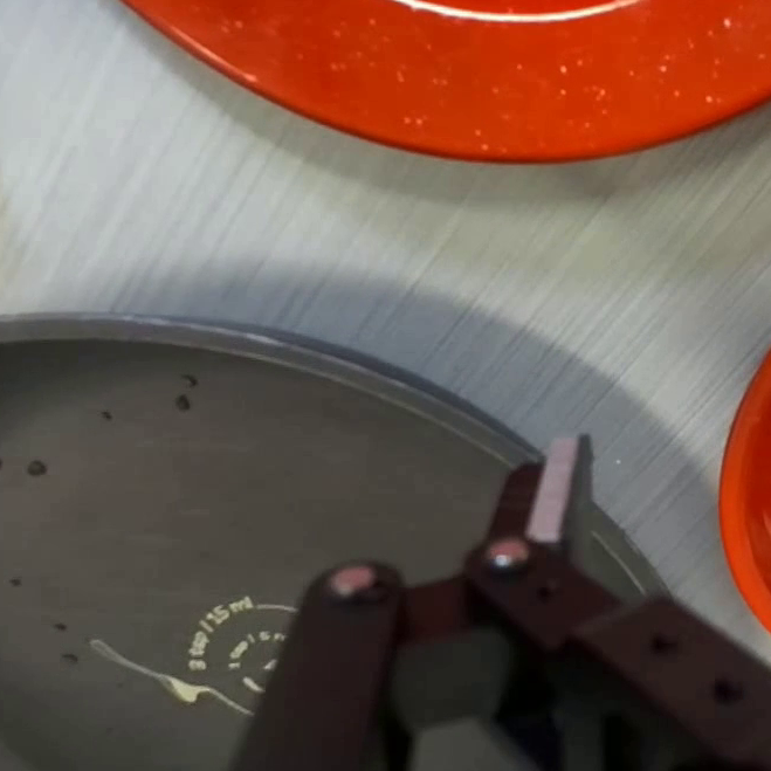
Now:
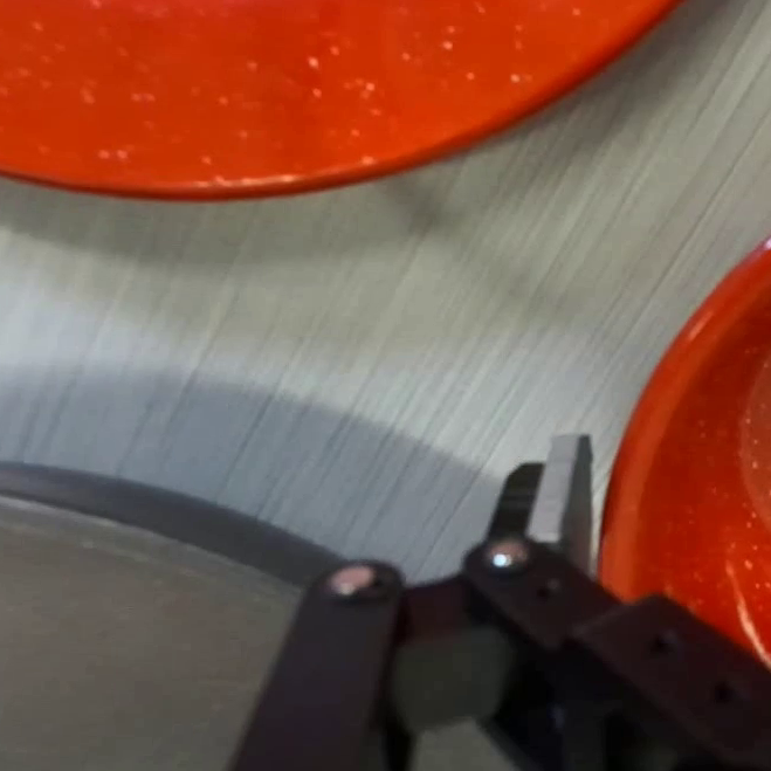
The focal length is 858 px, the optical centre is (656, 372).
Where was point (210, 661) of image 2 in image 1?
[388, 502]
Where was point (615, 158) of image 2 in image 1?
[759, 157]
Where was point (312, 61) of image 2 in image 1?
[563, 69]
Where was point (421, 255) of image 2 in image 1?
[601, 213]
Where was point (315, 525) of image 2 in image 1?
[484, 408]
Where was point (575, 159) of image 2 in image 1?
[729, 155]
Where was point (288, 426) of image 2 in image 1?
[478, 330]
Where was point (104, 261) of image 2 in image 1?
[367, 190]
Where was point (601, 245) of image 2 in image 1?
[737, 221]
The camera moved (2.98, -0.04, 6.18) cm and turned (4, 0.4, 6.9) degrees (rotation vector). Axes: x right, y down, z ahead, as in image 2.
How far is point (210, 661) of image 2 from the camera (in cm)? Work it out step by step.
Same point in image 1: (388, 502)
Lens distortion: small
Corrected for the turn = (388, 502) rotated by (-4, -0.4, -6.9) degrees = (399, 597)
Parallax in x = 399 - 210 = 189 px
Pixels from centre = 399 - 656 = -257 px
Depth = (focal length · move right - pixels from centre · move ahead) / parallax = (858 · 2.98 - (-257) · 6.18) / 189 = (2556.84 - (-1588.26)) / 189 = 4145.1 / 189 = 21.9 cm
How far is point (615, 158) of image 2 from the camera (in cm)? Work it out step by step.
Same point in image 1: (759, 157)
Lens distortion: small
Corrected for the turn = (759, 157) rotated by (-4, -0.4, -6.9) degrees = (729, 209)
Parallax in x = 729 - 615 = 114 px
Pixels from centre = 729 - 656 = 73 px
Depth = (focal length · move right - pixels from centre · move ahead) / parallax = (858 · 2.98 - 73 · 6.18) / 114 = (2556.84 - 451.14) / 114 = 2105.7 / 114 = 18.5 cm
